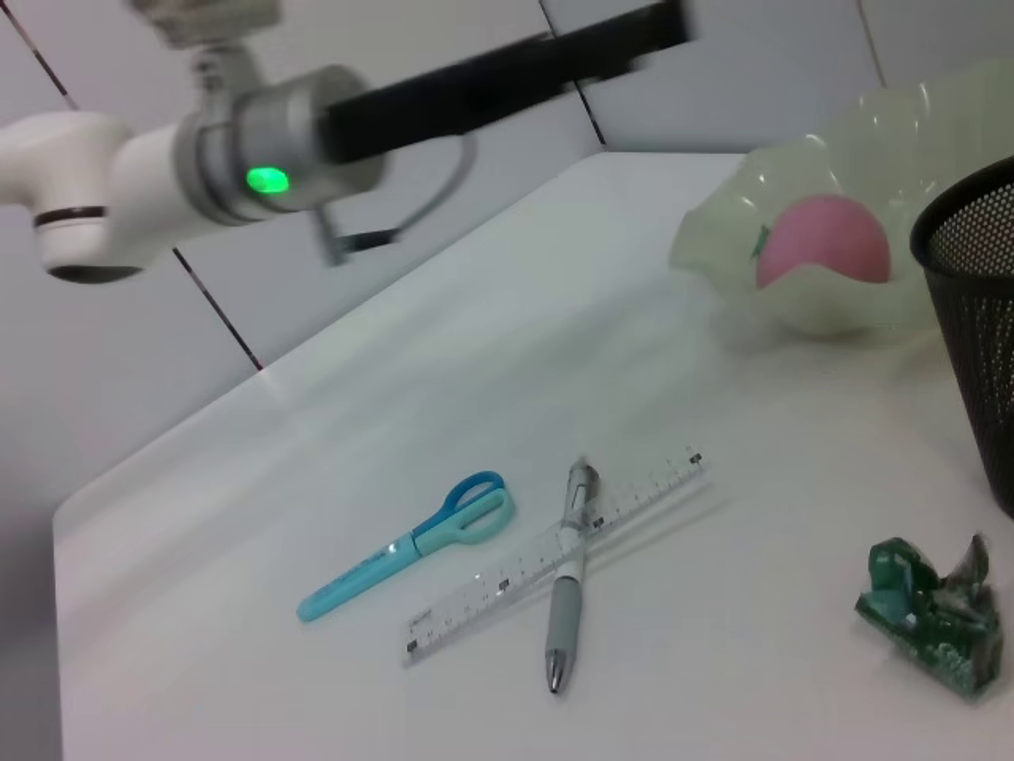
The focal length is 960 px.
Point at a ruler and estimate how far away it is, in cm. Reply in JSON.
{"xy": [504, 582], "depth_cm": 42.4}
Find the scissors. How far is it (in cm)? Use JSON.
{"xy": [466, 506], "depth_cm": 49.1}
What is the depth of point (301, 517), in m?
0.59
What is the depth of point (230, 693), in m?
0.47
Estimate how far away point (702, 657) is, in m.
0.35
